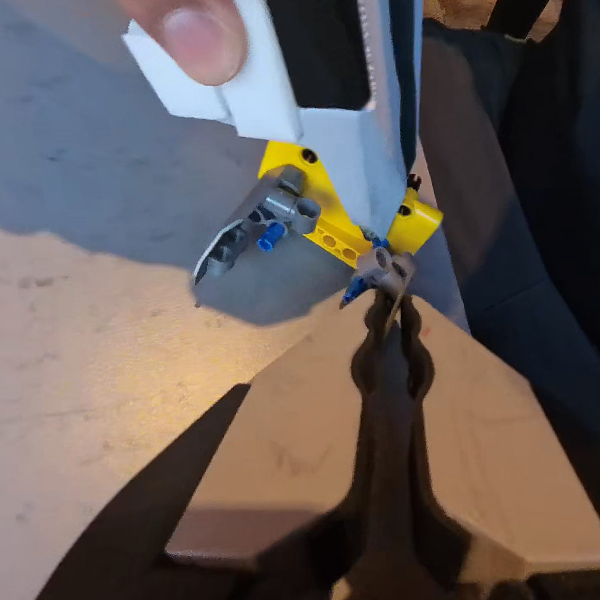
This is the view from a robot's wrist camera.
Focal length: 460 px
In terms of distance to the camera, between the grey link at (250, 229) and the point at (185, 585) the larger belongs to the grey link at (250, 229).
The estimated distance from the grey link at (250, 229) to the point at (185, 585) is 0.115 metres.
The small grey connector at (386, 265) and the point at (1, 39) differ in depth, and the closer of them is the small grey connector at (386, 265).
The point at (263, 487) has a depth from the camera of 0.074 metres.
The picture puts the point at (539, 65) at a depth of 0.300 metres.
In this image, the depth of the point at (350, 281) is roughly 0.166 metres.
From the lens, the point at (392, 289) is about 0.140 metres away.
